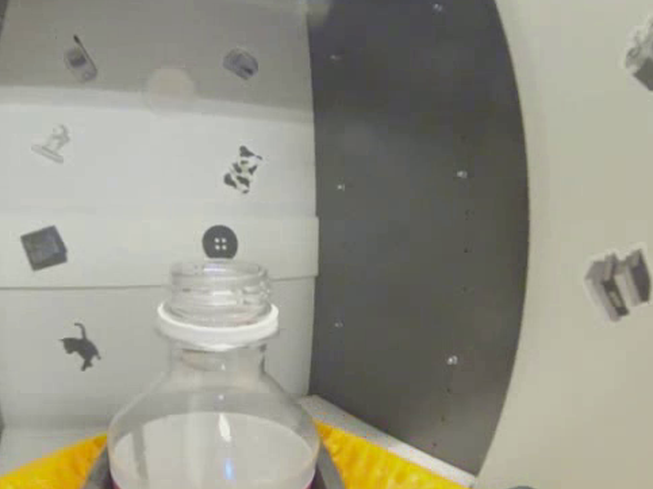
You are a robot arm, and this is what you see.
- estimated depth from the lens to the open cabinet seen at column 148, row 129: 400 millimetres.
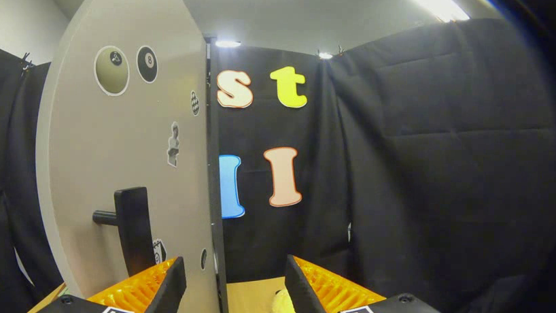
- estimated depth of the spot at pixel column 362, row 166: 954 millimetres.
